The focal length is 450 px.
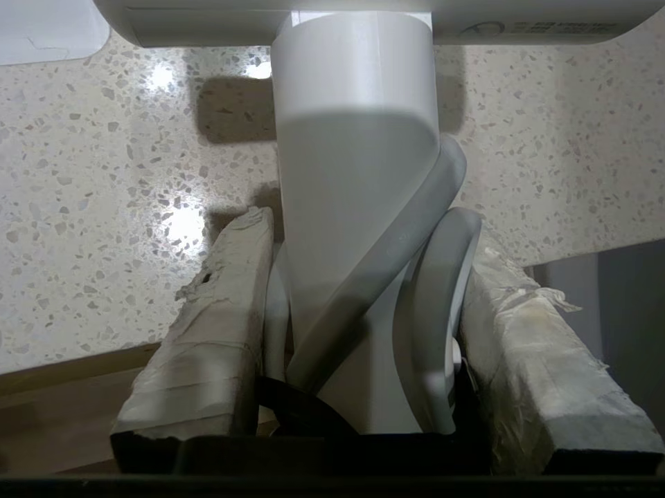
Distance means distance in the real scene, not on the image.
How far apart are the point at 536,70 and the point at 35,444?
2.853ft

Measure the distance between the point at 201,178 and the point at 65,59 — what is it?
0.260ft

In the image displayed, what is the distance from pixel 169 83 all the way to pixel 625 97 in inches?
9.98

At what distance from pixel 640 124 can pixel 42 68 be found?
0.32 meters

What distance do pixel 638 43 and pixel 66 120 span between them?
1.037ft

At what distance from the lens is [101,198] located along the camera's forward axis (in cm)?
20.1

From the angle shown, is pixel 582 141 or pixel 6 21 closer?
pixel 6 21

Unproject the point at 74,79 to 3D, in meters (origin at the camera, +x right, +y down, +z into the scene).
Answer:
(-0.117, -0.077, 0.198)

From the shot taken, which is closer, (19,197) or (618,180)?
(19,197)

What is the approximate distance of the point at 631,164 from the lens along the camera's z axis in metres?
0.26

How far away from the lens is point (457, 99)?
244 mm

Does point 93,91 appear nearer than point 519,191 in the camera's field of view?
Yes

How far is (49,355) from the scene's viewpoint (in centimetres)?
19.8

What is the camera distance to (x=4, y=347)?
0.634ft

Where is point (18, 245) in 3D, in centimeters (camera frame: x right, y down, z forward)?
(-14.0, -0.1, 19.4)

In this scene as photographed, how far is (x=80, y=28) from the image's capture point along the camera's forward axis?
7.83 inches

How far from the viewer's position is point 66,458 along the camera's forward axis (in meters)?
0.73

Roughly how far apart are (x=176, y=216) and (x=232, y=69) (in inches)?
2.98

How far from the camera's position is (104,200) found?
202 millimetres

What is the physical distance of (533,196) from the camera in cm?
25.5

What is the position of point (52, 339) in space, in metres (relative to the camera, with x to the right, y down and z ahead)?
(-0.127, 0.041, 0.198)
